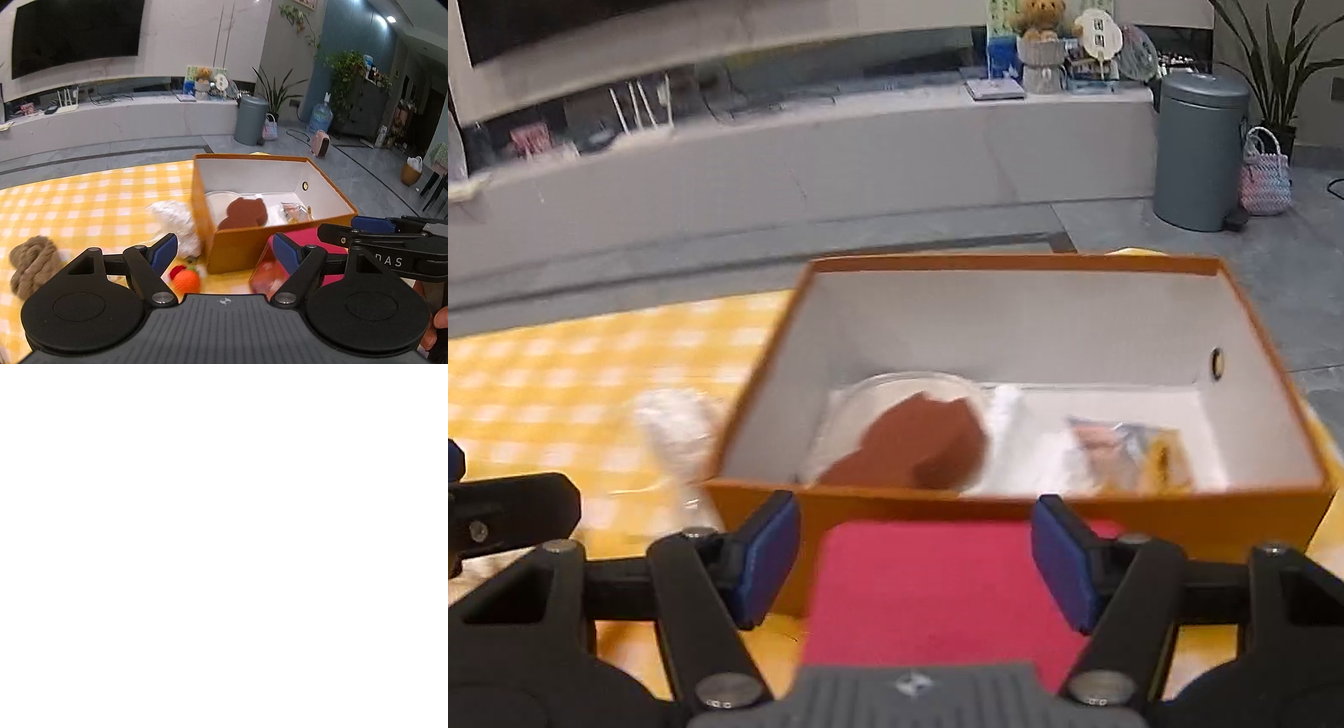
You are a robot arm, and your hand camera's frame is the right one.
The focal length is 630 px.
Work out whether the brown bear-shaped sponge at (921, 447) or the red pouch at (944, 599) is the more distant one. The brown bear-shaped sponge.
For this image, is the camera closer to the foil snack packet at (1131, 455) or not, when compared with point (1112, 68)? yes
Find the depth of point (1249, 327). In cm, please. About 33.3cm.
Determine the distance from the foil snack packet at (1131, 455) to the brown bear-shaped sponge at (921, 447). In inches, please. approx 4.5in
